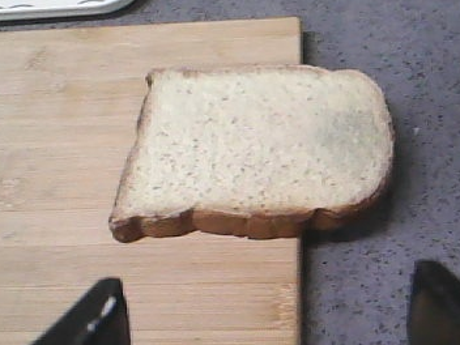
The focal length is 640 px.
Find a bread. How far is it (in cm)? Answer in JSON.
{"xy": [255, 150], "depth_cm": 32.6}
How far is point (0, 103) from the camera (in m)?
0.397
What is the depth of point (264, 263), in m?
0.303
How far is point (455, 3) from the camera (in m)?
0.439
